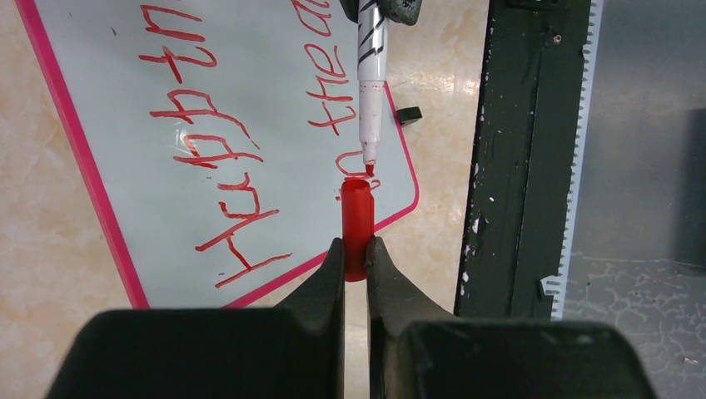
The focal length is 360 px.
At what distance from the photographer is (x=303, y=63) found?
0.289 m

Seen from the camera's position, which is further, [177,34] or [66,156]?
[66,156]

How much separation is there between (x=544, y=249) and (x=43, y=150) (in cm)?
56.4

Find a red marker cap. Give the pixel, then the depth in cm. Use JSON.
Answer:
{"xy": [357, 224], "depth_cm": 13.7}

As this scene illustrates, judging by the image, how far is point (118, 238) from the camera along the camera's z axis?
0.562 feet

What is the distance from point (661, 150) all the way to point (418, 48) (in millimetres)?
319

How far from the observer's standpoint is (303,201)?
0.262m

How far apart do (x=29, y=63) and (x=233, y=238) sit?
1.137ft

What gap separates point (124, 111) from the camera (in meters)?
0.184

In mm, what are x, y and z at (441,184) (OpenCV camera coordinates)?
(95, -17, 413)

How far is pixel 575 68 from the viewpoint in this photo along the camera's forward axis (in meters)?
0.415

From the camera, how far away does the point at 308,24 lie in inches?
11.88

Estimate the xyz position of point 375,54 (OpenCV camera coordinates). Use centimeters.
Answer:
(0.5, -4.8, 11.8)

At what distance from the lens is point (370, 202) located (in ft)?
0.451

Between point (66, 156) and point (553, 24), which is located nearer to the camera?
point (66, 156)

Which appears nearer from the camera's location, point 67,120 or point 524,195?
point 67,120

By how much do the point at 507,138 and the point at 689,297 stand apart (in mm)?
308

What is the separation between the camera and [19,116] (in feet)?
1.213
